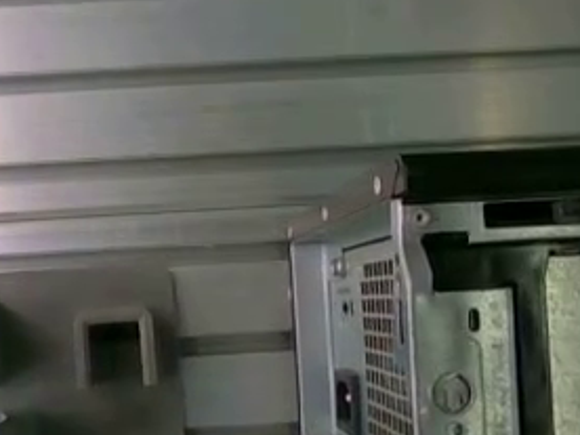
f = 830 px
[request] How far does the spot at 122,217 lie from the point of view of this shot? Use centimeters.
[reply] Approx. 35.9 cm
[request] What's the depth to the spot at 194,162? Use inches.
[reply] Approx. 14.4 in
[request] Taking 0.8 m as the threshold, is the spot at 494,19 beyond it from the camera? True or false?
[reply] False
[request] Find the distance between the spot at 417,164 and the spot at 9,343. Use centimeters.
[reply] Approx. 21.3 cm
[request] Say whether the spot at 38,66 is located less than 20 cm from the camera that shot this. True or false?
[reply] False
